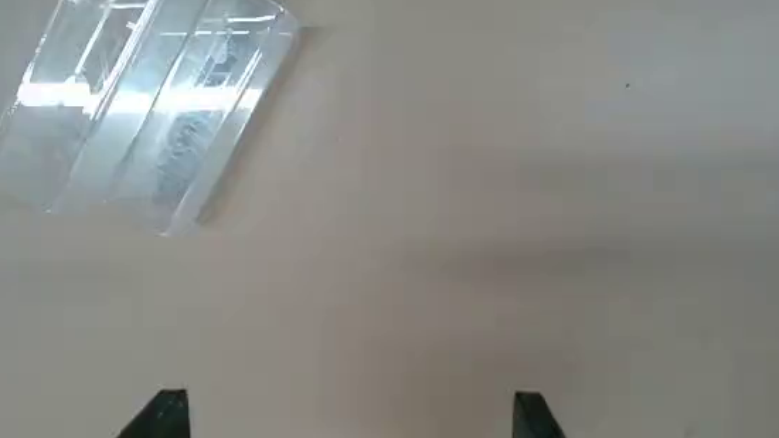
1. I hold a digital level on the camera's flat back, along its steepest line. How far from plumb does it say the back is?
81°
